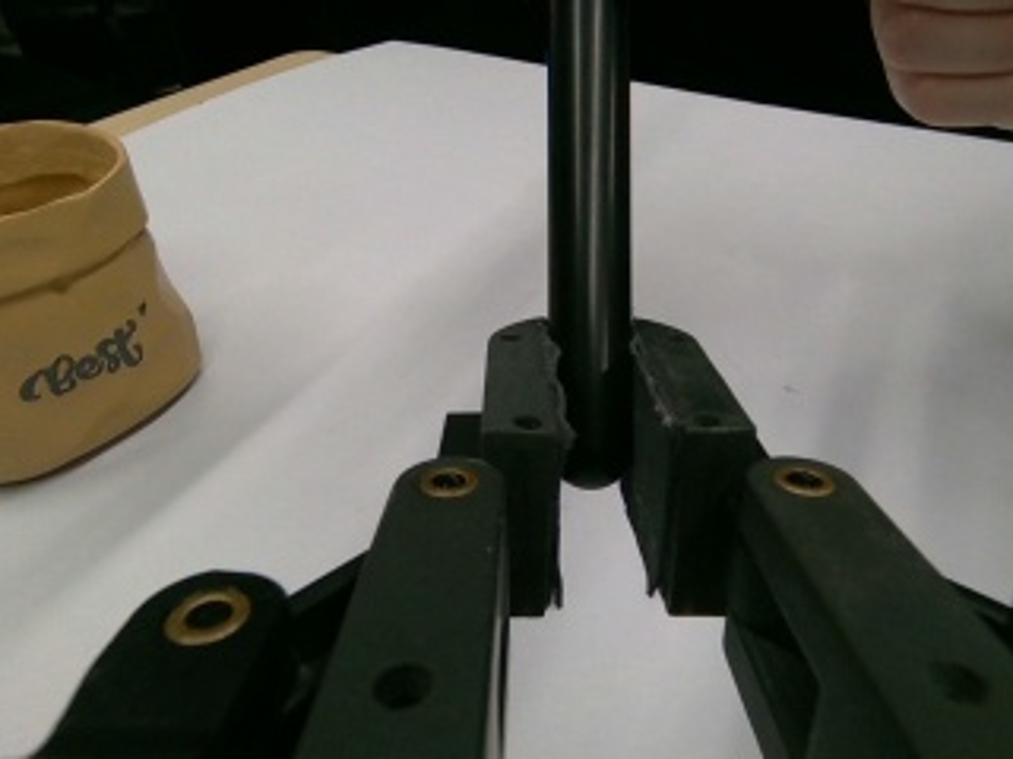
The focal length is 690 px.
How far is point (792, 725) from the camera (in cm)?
6.6
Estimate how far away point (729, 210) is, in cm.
34.2
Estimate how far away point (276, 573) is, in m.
0.18
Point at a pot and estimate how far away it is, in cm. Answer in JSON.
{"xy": [26, 298], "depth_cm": 17.3}
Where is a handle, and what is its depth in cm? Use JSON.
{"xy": [587, 238], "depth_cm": 9.3}
